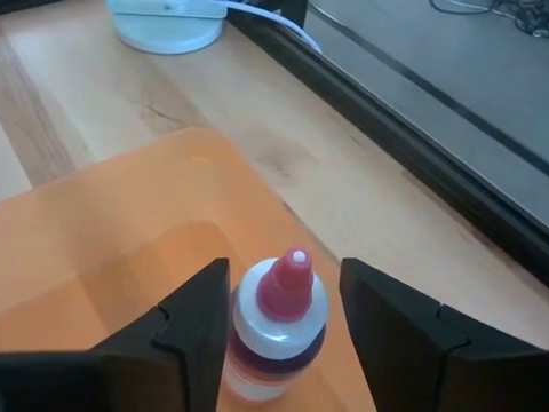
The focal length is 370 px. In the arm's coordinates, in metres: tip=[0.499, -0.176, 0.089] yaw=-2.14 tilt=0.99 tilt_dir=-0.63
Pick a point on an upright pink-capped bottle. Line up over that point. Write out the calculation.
Upright pink-capped bottle: pixel (277, 318)
Going straight down, the gripper lands at: (286, 270)
Offset right in the picture ≈ -0.002 m
Offset up in the picture ≈ -0.013 m
Picture right, in the arm's axes = (cos(yaw), sin(yaw)) = (cos(-2.14), sin(-2.14)) = (-0.539, -0.842)
Picture up, in the arm's axes = (-sin(yaw), cos(yaw)) = (0.842, -0.539)
Move = offset right · picture right + offset up · picture up = -0.002 · (-0.539, -0.842) + (-0.013) · (0.842, -0.539) = (-0.010, 0.009) m
Target = tip + move = (0.499, -0.176) + (-0.010, 0.009) = (0.489, -0.167) m
Distance to move = √((-0.010)² + 0.009²) = 0.013 m
Lined up before moving (within 0.02 m)? 0.013 < 0.02, so yes
